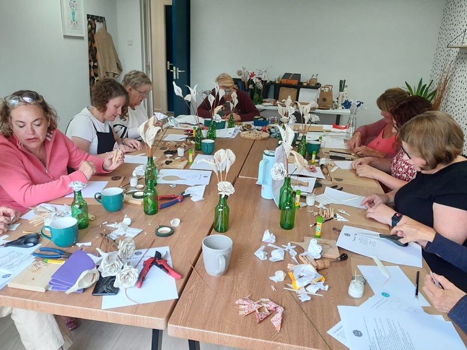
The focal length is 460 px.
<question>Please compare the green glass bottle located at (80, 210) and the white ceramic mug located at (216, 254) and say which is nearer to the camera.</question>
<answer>The white ceramic mug</answer>
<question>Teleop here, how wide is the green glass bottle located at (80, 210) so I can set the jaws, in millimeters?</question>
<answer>About 53 mm</answer>
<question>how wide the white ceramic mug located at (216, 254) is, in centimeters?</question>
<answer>About 8 cm</answer>
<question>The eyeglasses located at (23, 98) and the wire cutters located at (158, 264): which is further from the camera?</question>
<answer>The eyeglasses</answer>
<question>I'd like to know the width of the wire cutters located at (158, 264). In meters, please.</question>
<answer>About 0.09 m</answer>
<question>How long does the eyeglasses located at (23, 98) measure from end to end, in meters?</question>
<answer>About 0.14 m</answer>
